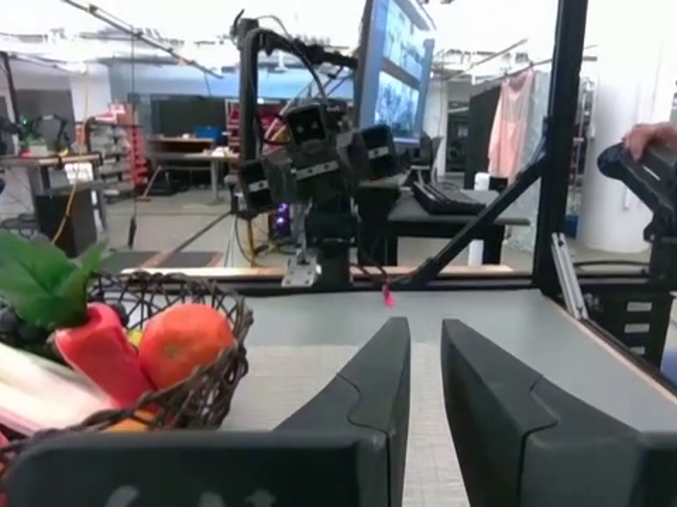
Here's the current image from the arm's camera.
Input: From the camera's point of view, how much farther is the spot at pixel (127, 100) than the spot at pixel (377, 295)? Tell me briefly.
Output: Roughly 368 centimeters.
Input: need distance the spot at pixel (377, 295) to the spot at pixel (127, 100)
Answer in a sentence.
Output: I'd say 438 centimeters.
Input: Tell me how far into the scene the spot at pixel (185, 140) sits, measured from the camera. Tell me briefly.
Output: 425 centimeters from the camera.
Input: How far off is the spot at pixel (631, 93) from whoever took this picture? Tell me briefly.
Output: Close to 346 centimeters.
Input: Need depth of the spot at pixel (75, 47) from the camera. Tell me briefly.
Output: Roughly 409 centimeters.
